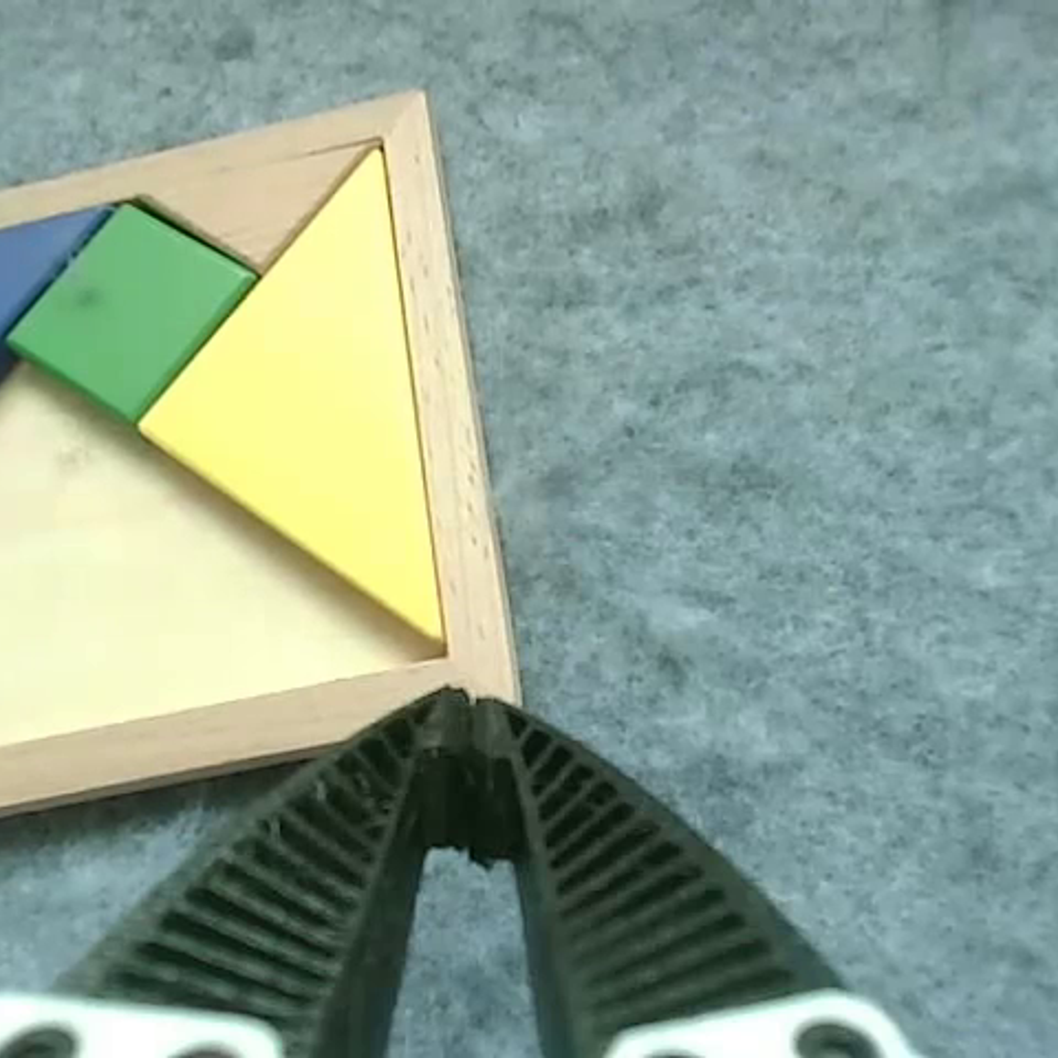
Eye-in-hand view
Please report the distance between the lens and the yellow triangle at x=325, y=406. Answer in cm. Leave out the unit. 17
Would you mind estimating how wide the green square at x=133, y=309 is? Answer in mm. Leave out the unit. 34
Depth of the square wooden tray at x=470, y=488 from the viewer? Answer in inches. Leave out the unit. 6
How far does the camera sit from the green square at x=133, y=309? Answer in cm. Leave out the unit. 18
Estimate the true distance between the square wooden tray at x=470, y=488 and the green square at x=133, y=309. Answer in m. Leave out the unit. 0.07
